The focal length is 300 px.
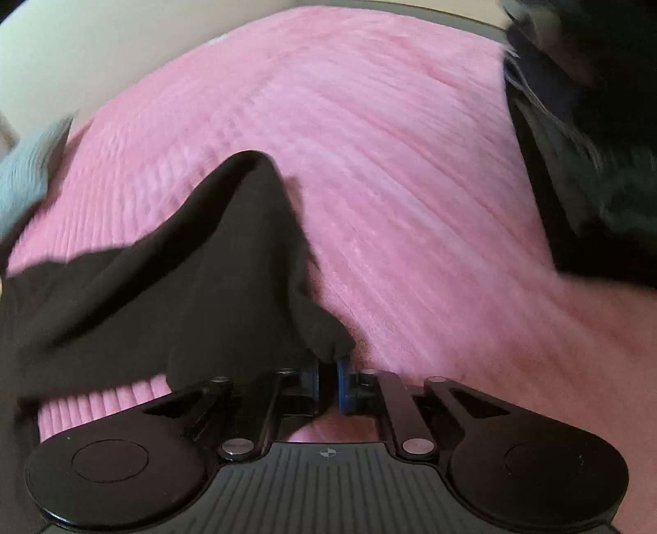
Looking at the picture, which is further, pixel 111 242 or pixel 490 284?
pixel 111 242

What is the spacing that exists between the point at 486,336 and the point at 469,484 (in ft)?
0.355

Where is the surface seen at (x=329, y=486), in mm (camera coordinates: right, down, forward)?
(2, 36, 47)

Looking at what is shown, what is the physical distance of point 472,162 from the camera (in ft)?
0.633

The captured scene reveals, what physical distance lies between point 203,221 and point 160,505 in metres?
0.176

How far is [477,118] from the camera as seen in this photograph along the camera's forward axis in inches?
8.40

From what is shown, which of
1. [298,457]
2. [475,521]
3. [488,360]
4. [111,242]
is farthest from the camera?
[111,242]

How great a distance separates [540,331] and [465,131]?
170 millimetres

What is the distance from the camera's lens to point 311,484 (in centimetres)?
4.8

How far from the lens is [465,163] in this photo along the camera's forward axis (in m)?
0.194

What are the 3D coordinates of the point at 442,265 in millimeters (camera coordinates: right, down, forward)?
(68, -11, 162)

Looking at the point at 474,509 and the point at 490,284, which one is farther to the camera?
the point at 490,284

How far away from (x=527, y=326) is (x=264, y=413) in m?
0.134

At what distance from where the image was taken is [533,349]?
0.125m

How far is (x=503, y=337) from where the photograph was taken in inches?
5.24

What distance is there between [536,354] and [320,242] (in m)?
0.139

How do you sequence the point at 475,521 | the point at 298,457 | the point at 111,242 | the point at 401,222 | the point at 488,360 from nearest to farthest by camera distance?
the point at 475,521 → the point at 298,457 → the point at 488,360 → the point at 401,222 → the point at 111,242

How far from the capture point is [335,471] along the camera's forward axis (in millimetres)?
51

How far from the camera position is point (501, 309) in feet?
0.460

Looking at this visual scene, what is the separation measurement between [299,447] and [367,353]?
0.095 m

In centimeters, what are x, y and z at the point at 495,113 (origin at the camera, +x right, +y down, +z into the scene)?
(15.5, -15.1, 21.1)

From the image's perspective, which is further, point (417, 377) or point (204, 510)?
point (417, 377)

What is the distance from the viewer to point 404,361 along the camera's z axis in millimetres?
142
